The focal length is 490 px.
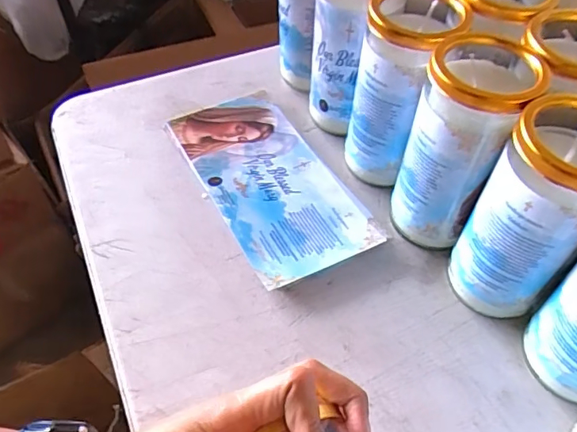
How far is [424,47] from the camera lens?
0.323m

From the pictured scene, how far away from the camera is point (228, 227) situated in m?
0.386

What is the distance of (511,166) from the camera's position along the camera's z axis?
269mm

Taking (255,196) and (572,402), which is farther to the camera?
(255,196)

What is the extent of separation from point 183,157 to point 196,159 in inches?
0.62

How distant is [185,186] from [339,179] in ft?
0.432

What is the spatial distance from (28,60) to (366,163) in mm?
1089

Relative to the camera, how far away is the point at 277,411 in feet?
0.727

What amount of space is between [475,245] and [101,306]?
0.261 meters

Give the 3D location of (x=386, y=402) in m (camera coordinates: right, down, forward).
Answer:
(0.062, 0.117, 0.302)

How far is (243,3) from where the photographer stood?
47.94 inches

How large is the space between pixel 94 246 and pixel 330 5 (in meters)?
0.254

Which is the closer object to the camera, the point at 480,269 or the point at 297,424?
the point at 297,424

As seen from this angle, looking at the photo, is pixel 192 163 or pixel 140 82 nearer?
pixel 192 163

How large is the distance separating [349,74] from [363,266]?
157mm

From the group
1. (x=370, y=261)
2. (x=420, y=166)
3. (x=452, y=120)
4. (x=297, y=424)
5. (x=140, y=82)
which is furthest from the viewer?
(x=140, y=82)

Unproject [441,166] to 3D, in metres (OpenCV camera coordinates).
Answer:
(0.099, -0.032, 0.317)

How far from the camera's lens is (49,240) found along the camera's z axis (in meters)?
1.014

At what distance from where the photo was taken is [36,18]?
43.43 inches

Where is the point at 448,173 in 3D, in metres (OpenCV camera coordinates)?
(0.104, -0.027, 0.317)

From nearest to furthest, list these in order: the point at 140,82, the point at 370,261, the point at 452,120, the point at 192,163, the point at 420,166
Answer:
1. the point at 452,120
2. the point at 420,166
3. the point at 370,261
4. the point at 192,163
5. the point at 140,82

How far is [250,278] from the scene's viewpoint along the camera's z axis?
1.175ft

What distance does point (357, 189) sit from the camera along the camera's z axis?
42.4cm
